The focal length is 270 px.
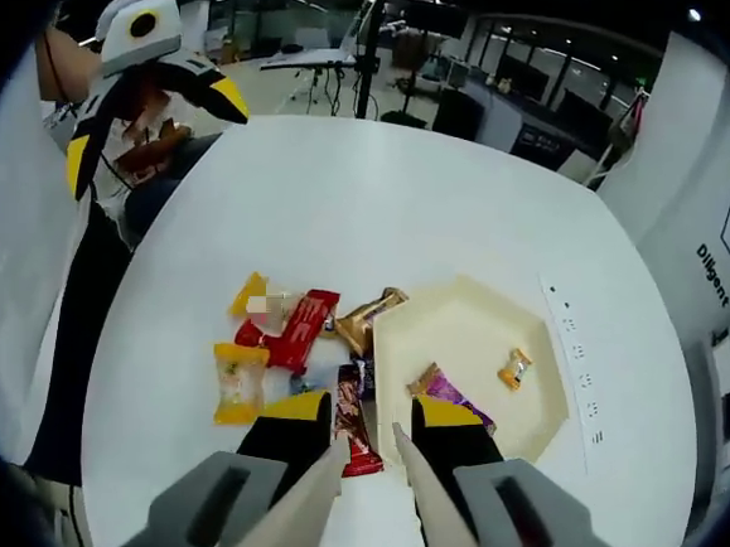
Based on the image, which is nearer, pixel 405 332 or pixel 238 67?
pixel 405 332

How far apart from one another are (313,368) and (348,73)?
4045 mm

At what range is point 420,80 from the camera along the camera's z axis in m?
3.48

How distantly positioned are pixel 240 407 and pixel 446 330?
20.4 cm

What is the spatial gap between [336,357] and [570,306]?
1.135 feet

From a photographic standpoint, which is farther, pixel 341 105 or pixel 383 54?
pixel 383 54

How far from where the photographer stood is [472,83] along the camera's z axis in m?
2.08

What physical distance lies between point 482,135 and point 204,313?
2.64 meters

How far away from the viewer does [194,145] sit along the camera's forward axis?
789 millimetres

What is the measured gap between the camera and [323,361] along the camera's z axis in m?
0.23

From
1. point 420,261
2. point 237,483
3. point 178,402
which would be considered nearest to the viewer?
point 237,483

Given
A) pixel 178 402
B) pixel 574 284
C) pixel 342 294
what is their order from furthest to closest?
pixel 574 284
pixel 342 294
pixel 178 402

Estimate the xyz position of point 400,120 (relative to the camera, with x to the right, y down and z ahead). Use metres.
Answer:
(0.369, -1.620, 2.468)

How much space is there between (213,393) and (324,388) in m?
0.10

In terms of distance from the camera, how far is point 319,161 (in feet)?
1.40

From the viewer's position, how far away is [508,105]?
5.368 feet

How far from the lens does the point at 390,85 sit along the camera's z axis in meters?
3.54

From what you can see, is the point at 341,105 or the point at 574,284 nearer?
the point at 574,284

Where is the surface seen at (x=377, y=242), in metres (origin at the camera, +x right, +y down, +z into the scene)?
(0.016, -0.038, 0.327)

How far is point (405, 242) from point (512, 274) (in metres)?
0.16

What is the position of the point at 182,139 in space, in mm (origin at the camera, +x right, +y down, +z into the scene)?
(-723, -531, 769)

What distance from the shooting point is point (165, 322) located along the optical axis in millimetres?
218

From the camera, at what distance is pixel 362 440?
17.8 centimetres
